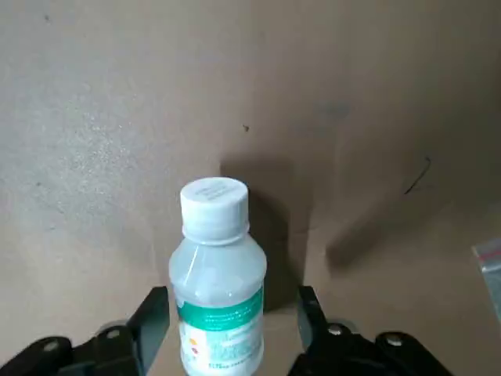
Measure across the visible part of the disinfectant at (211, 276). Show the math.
Physical size ≈ 4.3 cm
Endpoints: (169, 276), (264, 276)
Size in the image = 264 - 169 = 95 px
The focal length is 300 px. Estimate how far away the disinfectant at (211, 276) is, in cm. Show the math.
Distance = focal length * physical size / size in the image = 300 * 4.3 / 95 = 13.6 cm
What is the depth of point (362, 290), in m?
0.175
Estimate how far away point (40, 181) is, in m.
0.160
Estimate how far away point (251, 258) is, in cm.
13.6
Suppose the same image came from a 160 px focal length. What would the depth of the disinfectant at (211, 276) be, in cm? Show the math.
Distance = focal length * physical size / size in the image = 160 * 4.3 / 95 = 7.2 cm
